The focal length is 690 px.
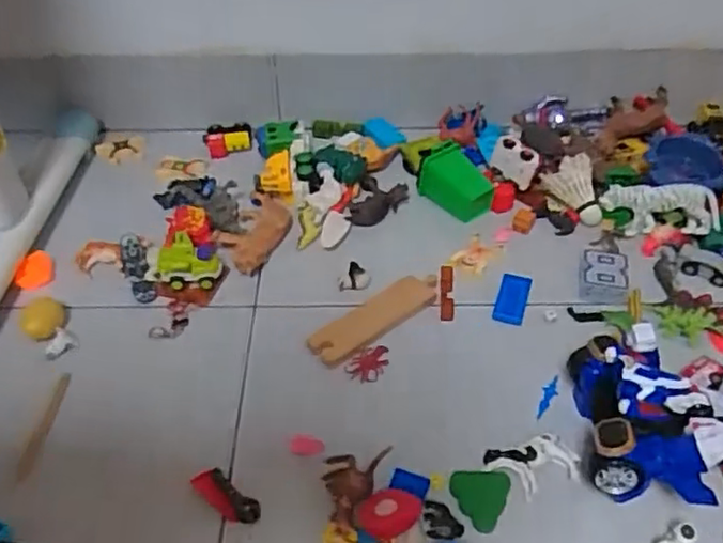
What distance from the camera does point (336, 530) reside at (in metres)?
0.546

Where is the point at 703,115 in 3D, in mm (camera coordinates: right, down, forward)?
(480, -219, 975)

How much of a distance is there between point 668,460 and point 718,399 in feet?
0.323

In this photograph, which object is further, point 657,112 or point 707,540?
point 657,112

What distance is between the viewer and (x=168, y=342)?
0.715 m

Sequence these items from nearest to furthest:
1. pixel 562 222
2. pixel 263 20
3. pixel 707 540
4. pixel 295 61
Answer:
pixel 707 540 → pixel 562 222 → pixel 295 61 → pixel 263 20

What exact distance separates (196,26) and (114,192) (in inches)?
15.92

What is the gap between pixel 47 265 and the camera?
2.550ft

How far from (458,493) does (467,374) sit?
130 millimetres

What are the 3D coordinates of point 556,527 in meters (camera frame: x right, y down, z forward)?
(0.160, 0.210, 0.568)

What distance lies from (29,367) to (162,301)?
0.144m

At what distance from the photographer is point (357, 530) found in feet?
1.787

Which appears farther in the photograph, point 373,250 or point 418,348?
point 373,250

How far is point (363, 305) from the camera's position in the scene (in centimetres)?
73.8

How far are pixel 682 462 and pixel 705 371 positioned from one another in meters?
0.148

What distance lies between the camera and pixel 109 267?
78.5 cm

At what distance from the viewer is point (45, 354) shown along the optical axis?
693 millimetres

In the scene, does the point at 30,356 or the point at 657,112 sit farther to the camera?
the point at 657,112

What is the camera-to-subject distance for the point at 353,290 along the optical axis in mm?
757

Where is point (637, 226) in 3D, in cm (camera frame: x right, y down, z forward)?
(32.3, -5.3, 81.1)

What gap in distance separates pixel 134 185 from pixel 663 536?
2.372ft

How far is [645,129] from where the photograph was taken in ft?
3.073

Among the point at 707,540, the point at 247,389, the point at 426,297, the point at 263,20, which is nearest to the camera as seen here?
the point at 707,540
